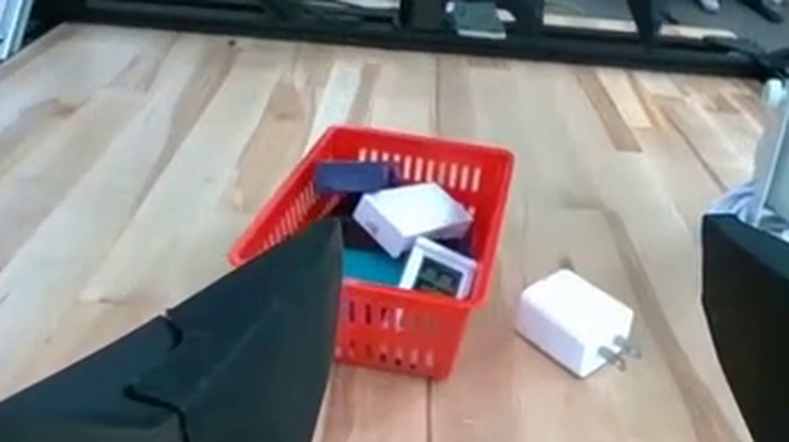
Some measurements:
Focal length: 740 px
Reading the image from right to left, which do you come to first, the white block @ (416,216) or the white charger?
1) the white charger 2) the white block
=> 1
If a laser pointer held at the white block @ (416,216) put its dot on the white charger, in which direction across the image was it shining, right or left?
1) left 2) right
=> 2
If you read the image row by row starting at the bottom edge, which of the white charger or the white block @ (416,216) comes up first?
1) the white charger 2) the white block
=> 1
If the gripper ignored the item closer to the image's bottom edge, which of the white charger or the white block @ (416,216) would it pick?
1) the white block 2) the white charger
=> 1
